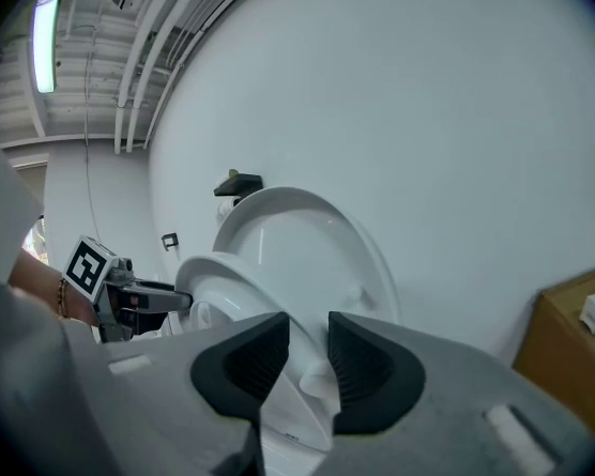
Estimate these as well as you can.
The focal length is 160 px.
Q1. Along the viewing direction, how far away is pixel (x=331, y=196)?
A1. About 38.9 centimeters.

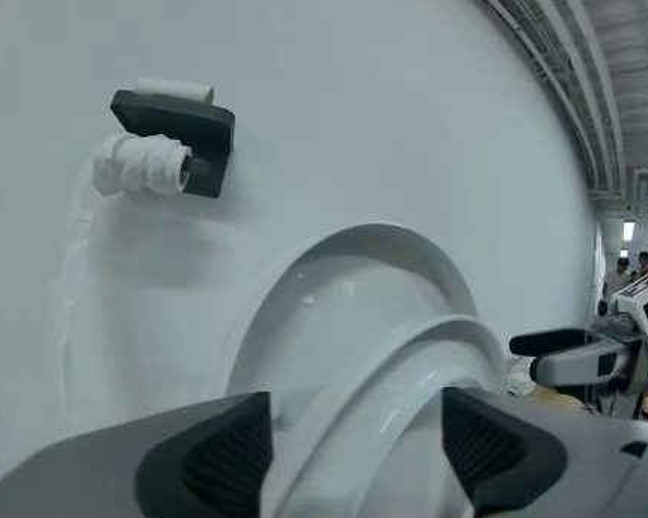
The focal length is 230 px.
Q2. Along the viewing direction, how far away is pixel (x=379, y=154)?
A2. About 45.3 centimeters.

